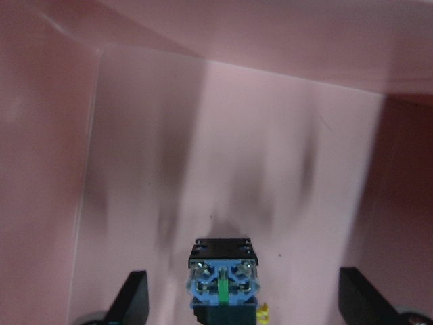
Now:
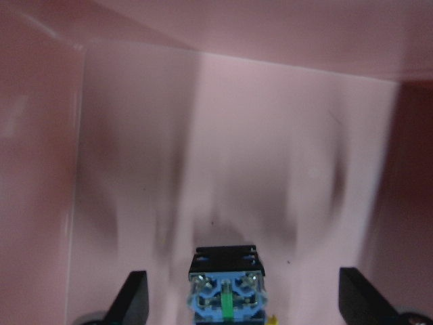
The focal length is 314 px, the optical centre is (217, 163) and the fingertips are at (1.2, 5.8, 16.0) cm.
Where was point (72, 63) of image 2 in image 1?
[88, 65]
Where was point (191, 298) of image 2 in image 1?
[190, 283]
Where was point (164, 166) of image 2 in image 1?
[168, 163]
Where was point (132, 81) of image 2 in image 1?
[143, 85]
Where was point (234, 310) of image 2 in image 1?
[229, 295]
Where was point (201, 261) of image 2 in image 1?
[200, 250]
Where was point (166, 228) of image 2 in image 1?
[168, 221]
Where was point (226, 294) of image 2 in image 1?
[222, 280]
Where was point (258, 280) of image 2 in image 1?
[252, 268]
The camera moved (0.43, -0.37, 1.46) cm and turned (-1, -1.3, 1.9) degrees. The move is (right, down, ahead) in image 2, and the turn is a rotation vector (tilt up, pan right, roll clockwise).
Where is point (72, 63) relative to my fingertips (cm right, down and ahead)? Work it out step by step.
In image 1: (88, 65)
Lens distortion: small
Corrected for the turn = (88, 65) rotated by (1, 1.3, -1.9) degrees = (92, 64)
Disparity in x = 92 - 72 = 20 px
Pixels from centre = 92 - 217 = -125 px
Depth = (focal length · move right - pixels from centre · move ahead) / disparity = (314 · 0.43 - (-125) · 1.46) / 20 = (135.02 - (-182.5)) / 20 = 317.52 / 20 = 15.9 cm
Right of the camera = (x - centre x) · depth / focal length = (72 - 217) · 15.9 / 314 = -7.3 cm
Down from the camera = (y - centre y) · depth / focal length = (63 - 163) · 15.9 / 314 = -5.1 cm
From the fingertips = (right, down, depth) - fingertips = (-7.3, -5.1, 15.9) - (1.2, 5.8, 16.0) = (-8.5, -10.9, -0.1) cm
Is that point where the fingertips would close? no
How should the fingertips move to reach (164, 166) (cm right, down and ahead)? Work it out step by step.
In image 1: (168, 163)
Lens distortion: small, but the point shifts too little to triangulate reliably
Estimated depth ≈ 16.1 cm
Right of the camera = (x - centre x) · depth / focal length = (164 - 217) · 16.1 / 314 = -2.7 cm
Down from the camera = (y - centre y) · depth / focal length = (166 - 163) · 16.1 / 314 = 0.2 cm
From the fingertips = (right, down, depth) - fingertips = (-2.7, 0.2, 16.1) - (1.2, 5.8, 16.0) = (-3.9, -5.6, 0.1) cm
Is that point where the fingertips would close? no
